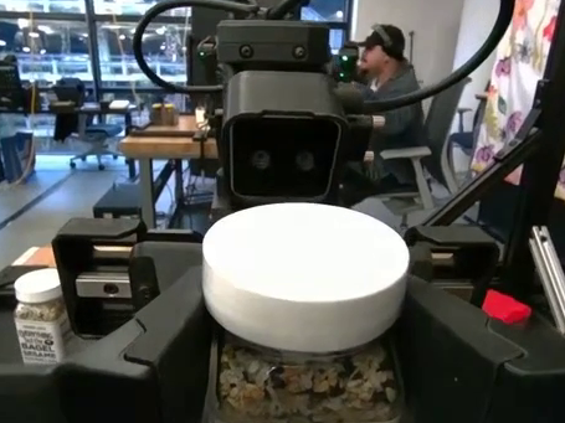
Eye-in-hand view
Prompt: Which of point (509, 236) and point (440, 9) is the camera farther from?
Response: point (440, 9)

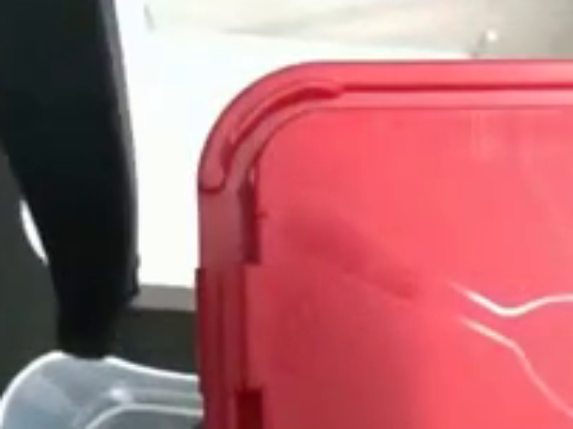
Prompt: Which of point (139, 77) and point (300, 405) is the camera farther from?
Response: point (139, 77)

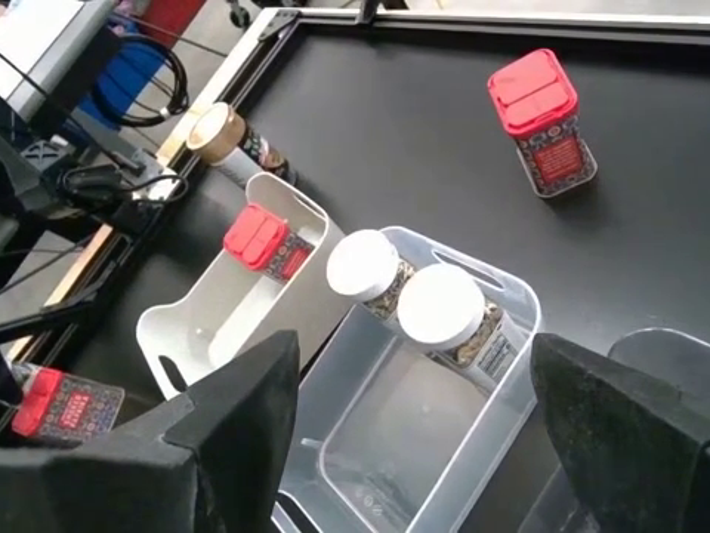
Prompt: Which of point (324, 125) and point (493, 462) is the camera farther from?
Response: point (324, 125)

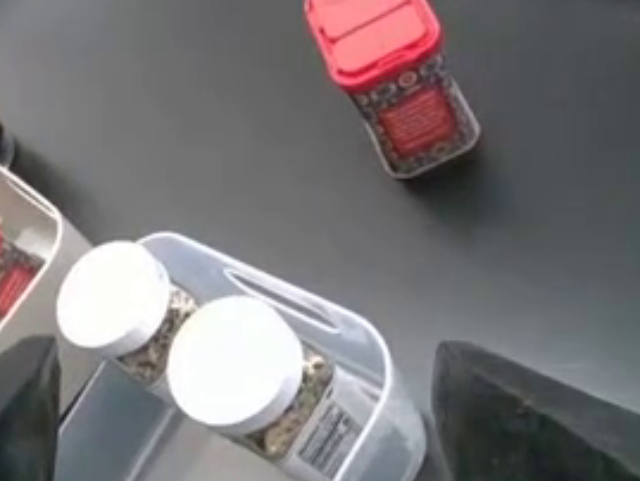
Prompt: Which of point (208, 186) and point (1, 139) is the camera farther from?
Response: point (1, 139)

